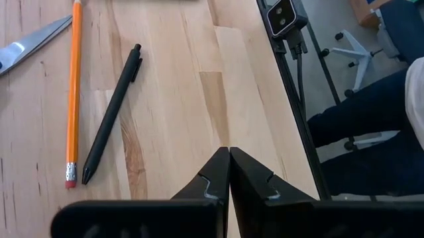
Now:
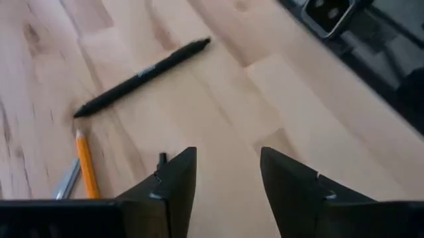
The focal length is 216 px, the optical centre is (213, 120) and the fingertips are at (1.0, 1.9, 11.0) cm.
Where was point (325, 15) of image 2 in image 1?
[278, 21]
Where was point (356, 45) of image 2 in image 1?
[286, 51]
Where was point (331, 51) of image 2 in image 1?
[271, 47]
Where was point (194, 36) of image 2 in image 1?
out of view
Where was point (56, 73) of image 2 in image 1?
out of view
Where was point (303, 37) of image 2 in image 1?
[260, 26]
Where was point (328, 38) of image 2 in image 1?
[273, 38]
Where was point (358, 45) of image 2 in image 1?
[287, 51]
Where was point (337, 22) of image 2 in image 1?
[282, 29]
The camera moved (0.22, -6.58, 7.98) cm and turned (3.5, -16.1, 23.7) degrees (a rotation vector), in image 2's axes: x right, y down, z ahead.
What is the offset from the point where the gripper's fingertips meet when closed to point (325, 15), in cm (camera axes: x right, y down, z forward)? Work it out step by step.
Match in image 1: (278, 21)
Lens distortion: small, but the shift is too small to rely on once the turn is undone
Depth by eye ≈ 21.6 cm
Right of the camera ≈ 11.4 cm
Down from the camera ≈ -10.7 cm
Offset = (right, down, depth) - fingertips = (11.4, -10.7, 21.6) - (1.0, 1.9, 11.0) = (10.4, -12.6, 10.6) cm
Between the fingers? no
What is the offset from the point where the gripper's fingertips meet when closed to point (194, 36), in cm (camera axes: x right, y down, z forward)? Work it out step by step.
Match in image 1: out of view, so can't triangulate
Depth by eye ≈ 22.9 cm
Right of the camera ≈ -2.0 cm
Down from the camera ≈ -9.1 cm
Offset = (right, down, depth) - fingertips = (-2.0, -9.1, 22.9) - (1.0, 1.9, 11.0) = (-3.0, -11.0, 11.9) cm
Between the fingers? no
